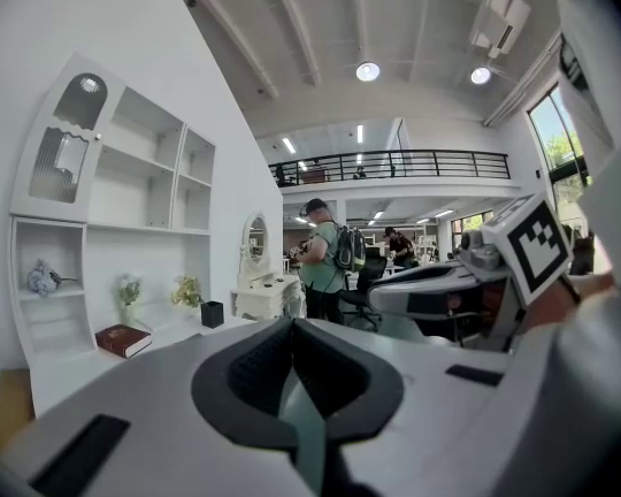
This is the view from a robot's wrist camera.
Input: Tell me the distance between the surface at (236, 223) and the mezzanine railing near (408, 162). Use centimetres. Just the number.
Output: 500.3
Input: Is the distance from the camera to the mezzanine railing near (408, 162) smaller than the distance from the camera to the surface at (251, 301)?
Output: No
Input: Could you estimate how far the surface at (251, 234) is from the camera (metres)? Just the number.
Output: 2.024
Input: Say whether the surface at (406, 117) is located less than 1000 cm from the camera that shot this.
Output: Yes
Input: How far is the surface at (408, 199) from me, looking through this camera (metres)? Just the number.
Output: 4.476
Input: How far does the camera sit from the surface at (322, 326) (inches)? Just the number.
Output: 3.8
